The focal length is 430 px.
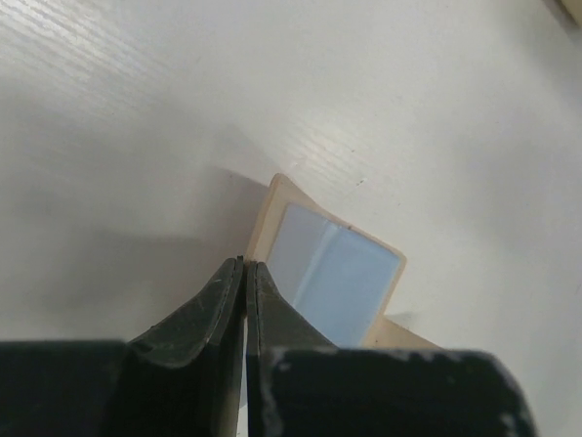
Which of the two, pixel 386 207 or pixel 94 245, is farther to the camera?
pixel 386 207

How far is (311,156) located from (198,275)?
8.0 cm

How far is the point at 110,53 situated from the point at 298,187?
0.327 ft

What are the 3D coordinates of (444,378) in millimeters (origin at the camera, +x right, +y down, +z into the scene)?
(12, 12, 33)

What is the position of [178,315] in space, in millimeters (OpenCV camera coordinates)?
(-25, 21, 92)

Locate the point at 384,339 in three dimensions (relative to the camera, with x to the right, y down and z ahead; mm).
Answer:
(59, 77, 274)

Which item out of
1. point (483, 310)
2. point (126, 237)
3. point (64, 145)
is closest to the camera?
point (64, 145)

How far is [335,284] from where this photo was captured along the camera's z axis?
241mm

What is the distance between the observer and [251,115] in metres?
0.187

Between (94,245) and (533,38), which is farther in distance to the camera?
(533,38)

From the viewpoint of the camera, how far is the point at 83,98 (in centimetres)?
14.8

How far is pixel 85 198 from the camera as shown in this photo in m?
0.157

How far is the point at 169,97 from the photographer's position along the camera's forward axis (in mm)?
165

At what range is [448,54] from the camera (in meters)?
0.247

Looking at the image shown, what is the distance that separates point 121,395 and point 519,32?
31.8 centimetres

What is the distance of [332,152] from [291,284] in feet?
0.231

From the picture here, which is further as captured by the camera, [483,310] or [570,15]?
[483,310]

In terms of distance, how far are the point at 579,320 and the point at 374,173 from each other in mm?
379

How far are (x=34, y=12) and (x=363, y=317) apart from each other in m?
0.220

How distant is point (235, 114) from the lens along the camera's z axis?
0.183 m

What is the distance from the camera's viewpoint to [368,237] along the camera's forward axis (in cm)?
24.6

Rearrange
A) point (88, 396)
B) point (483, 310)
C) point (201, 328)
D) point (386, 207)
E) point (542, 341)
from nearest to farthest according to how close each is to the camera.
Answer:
point (88, 396)
point (201, 328)
point (386, 207)
point (483, 310)
point (542, 341)

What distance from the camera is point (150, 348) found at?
2.83 inches
